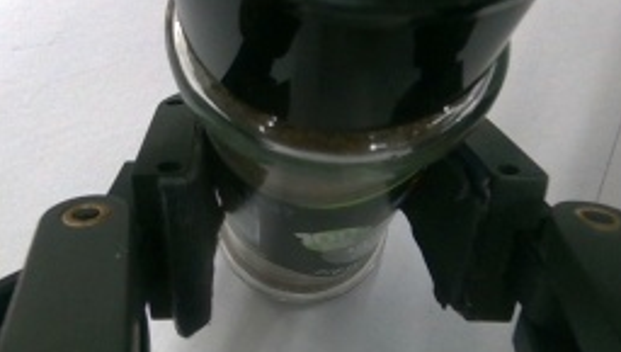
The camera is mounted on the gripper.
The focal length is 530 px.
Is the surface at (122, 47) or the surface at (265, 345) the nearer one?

The surface at (265, 345).

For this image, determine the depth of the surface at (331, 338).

4.9 inches.

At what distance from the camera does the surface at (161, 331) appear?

4.8 inches.

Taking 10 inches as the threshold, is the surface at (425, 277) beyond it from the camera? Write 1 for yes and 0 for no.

0

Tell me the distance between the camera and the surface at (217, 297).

4.9 inches.

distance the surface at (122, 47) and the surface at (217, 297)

3.2 inches.

